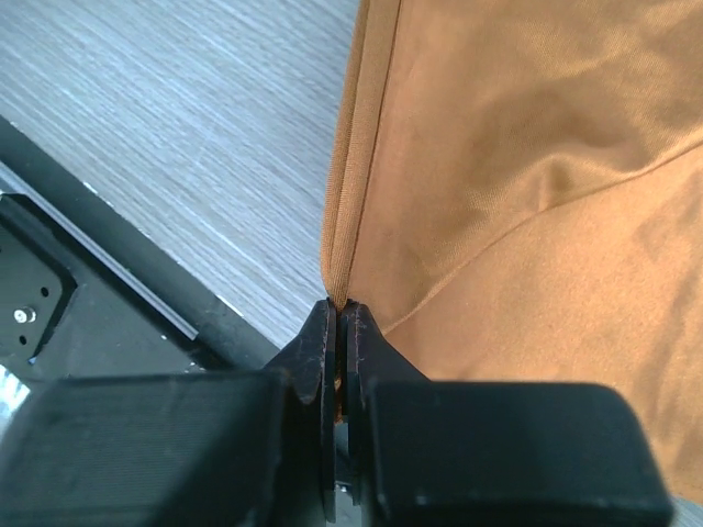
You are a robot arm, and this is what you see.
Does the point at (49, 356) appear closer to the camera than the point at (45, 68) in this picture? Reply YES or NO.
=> NO
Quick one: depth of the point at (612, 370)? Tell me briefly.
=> 18.3cm.
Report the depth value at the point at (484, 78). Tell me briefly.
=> Looks like 17.5cm.
